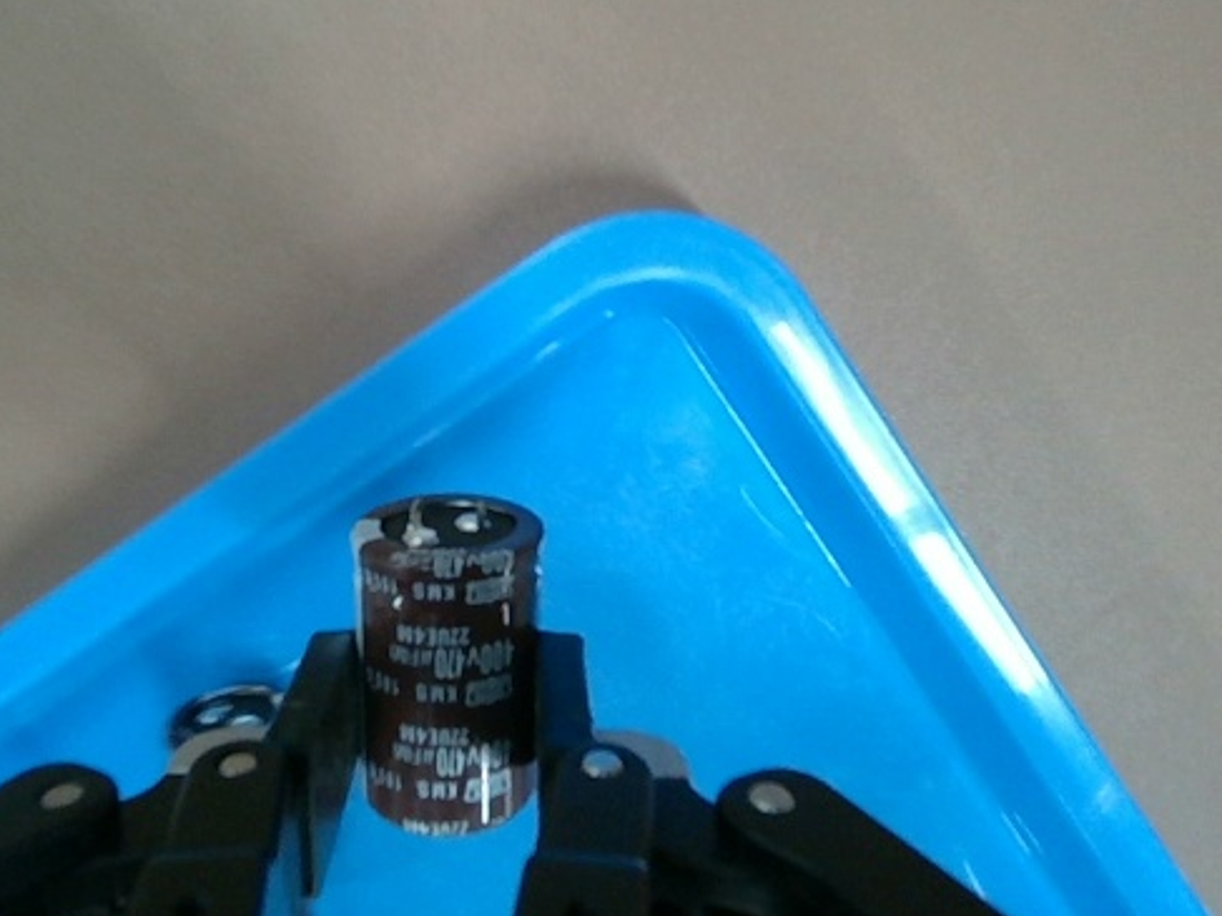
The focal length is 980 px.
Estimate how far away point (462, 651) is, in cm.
14.4
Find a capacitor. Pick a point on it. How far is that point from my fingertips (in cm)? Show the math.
Where the fingertips would meet: pixel (443, 724), depth ≈ 16.4 cm
Capacitor: pixel (450, 565), depth ≈ 14.2 cm
Ahead = object depth − fingertip depth = 14.2 − 16.4 = -2.2 cm
Right of the fingertips ≈ 0.2 cm
Down from the fingertips ≈ -3.2 cm
Distance = √(ahead² + right² + down²) = √((-2.2)² + 0.2² + (-3.2)²) = 3.9 cm
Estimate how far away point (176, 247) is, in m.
0.22
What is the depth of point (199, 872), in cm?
9.1
